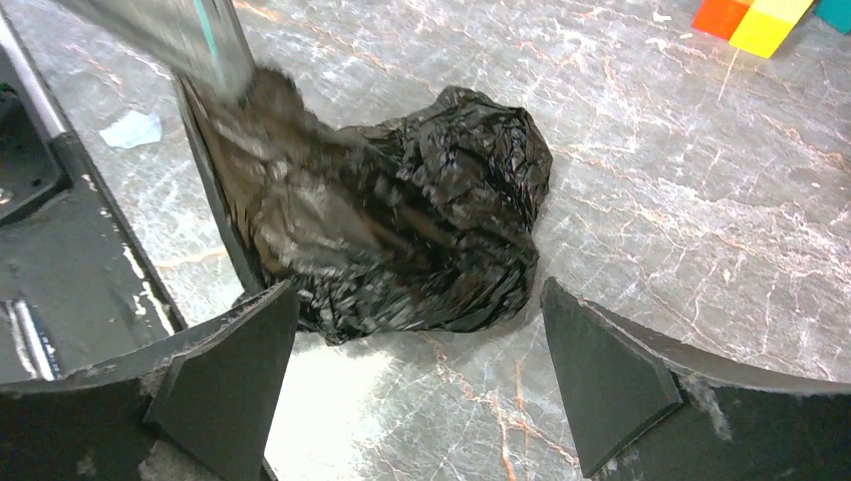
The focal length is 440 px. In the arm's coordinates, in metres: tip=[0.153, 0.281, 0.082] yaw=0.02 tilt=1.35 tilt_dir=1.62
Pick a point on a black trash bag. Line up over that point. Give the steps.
Black trash bag: at (382, 212)
Where the gripper would land: (430, 322)
Gap right in the picture ≈ -0.016 m
Gap up in the picture ≈ 0.036 m
Picture right, in the arm's axes = (cos(yaw), sin(yaw)) = (cos(0.02), sin(0.02)) = (1.000, 0.020)
Picture up, in the arm's axes = (-sin(yaw), cos(yaw)) = (-0.020, 1.000)
Move = gap right · picture right + gap up · picture up = -0.016 · (1.000, 0.020) + 0.036 · (-0.020, 1.000) = (-0.017, 0.036) m
Target = tip + move = (0.153, 0.281) + (-0.017, 0.036) = (0.136, 0.317) m
Distance to move = √((-0.017)² + 0.036²) = 0.040 m
Lined up to begin with (within 0.02 m)? 0.040 ≥ 0.02, so no
